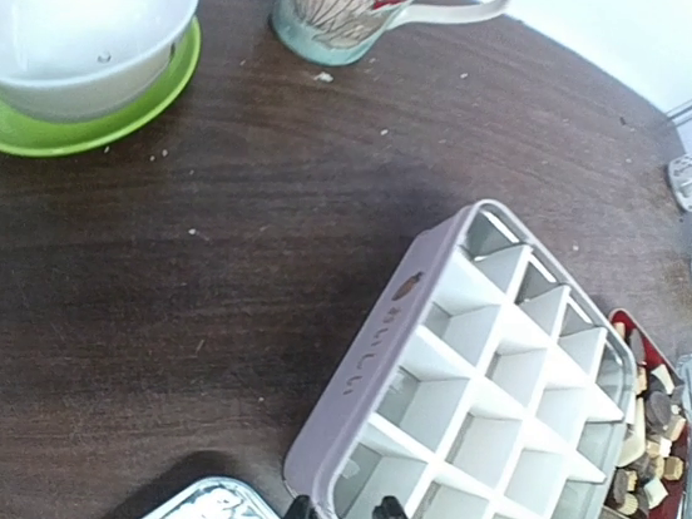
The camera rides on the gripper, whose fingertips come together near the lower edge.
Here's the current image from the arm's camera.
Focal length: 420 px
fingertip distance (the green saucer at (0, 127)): 9 inches
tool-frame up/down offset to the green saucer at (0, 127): up by 4 inches
